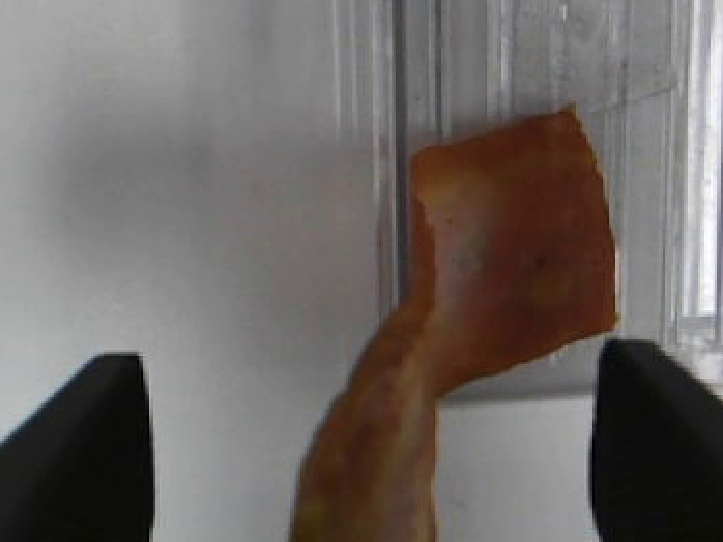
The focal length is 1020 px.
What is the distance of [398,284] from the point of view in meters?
0.186

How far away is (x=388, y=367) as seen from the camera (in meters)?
0.107

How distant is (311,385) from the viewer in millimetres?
190

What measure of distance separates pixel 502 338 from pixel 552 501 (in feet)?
0.127

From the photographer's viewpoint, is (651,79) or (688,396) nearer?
(688,396)

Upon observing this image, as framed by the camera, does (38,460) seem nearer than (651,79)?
Yes

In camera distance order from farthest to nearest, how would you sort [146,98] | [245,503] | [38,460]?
[245,503], [146,98], [38,460]

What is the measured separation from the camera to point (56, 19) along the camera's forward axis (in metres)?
0.165

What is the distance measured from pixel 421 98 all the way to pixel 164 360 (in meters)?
0.065

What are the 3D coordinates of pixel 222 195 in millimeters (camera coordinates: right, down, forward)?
(-24, -13, 177)

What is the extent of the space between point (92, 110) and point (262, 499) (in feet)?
0.255

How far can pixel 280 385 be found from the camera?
189mm

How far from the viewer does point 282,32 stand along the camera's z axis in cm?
17.1

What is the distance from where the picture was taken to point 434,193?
0.176 meters

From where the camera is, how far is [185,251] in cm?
17.9

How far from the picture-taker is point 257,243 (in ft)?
0.592

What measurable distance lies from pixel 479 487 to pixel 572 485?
1.8 centimetres

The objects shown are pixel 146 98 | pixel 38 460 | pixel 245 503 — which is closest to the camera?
pixel 38 460

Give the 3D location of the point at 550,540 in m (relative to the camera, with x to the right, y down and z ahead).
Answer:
(0.036, 0.052, 0.206)

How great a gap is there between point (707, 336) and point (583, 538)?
4.6 centimetres

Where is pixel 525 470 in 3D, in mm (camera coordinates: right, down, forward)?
(31, 38, 201)

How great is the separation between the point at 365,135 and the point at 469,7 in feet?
0.094

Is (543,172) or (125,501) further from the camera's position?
(543,172)
